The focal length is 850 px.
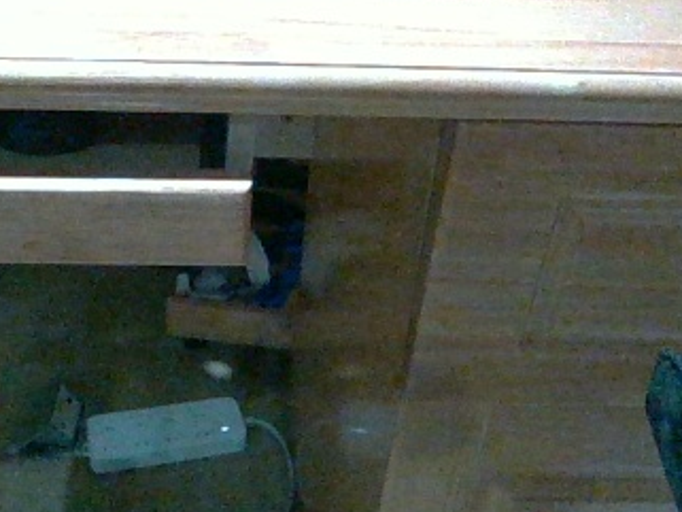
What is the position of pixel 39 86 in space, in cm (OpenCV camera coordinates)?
(-13.8, -7.8, 36.9)

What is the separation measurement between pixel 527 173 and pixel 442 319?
100 mm

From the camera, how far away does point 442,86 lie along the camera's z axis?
390 mm

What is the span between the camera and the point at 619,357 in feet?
1.703

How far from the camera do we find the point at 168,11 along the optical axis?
0.438 meters

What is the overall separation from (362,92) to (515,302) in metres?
0.163

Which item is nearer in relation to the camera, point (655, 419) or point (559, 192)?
point (655, 419)

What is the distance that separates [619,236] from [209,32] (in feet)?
0.778

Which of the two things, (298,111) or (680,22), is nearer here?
(298,111)

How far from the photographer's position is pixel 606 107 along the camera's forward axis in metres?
0.408

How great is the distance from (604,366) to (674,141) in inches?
5.89

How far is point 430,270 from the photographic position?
1.520ft

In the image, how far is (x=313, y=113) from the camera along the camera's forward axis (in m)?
0.391

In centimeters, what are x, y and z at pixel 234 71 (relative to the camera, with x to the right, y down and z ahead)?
(-4.9, -8.5, 38.1)

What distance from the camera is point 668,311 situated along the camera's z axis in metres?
0.500

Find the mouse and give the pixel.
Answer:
(52, 132)

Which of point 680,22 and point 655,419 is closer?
point 655,419

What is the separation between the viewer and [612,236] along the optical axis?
463 mm
